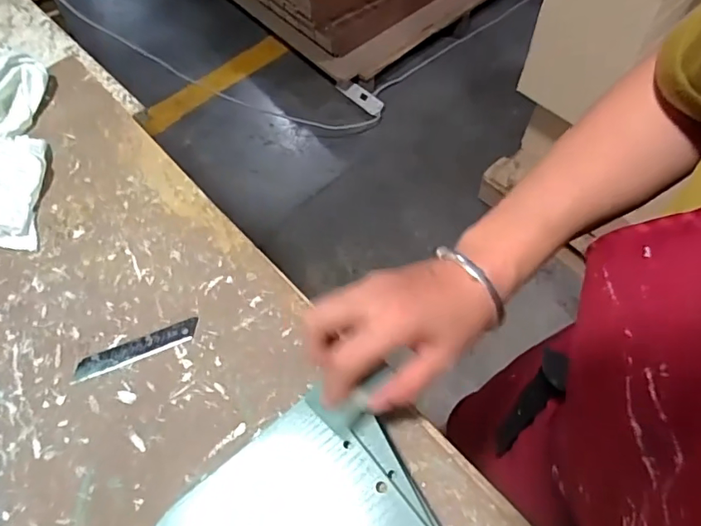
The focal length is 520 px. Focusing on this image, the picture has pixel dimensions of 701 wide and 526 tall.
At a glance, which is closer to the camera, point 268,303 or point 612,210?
point 612,210

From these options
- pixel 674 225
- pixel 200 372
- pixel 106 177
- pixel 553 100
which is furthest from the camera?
pixel 553 100

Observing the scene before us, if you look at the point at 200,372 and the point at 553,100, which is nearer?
the point at 200,372

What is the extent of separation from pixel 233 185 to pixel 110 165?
47.77 inches

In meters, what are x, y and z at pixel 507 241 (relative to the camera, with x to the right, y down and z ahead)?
(0.103, -0.014, 0.339)

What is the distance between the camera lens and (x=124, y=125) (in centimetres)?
54.1

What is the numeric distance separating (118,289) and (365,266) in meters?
1.089

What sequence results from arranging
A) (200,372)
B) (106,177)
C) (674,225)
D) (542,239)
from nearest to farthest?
1. (674,225)
2. (542,239)
3. (200,372)
4. (106,177)

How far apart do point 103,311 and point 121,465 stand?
13.0 cm

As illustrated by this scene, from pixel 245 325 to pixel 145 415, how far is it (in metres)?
0.101

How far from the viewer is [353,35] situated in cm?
178.5

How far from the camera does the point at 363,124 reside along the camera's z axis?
1760 mm

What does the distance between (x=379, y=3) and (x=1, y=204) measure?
1598 millimetres

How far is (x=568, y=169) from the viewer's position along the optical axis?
0.354 m

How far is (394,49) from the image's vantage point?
1827 mm

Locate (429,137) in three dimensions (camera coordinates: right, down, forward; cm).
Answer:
(27.9, -44.3, 182.2)

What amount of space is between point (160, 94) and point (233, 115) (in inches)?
10.90

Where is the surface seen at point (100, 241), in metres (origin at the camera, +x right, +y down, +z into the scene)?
(-0.229, -0.019, 0.473)

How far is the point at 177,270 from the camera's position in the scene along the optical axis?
0.455 metres

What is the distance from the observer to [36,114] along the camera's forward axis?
1.820ft

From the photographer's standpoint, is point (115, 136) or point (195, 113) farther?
point (195, 113)

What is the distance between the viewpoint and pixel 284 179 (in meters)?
1.754

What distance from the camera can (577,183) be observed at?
35.1 centimetres
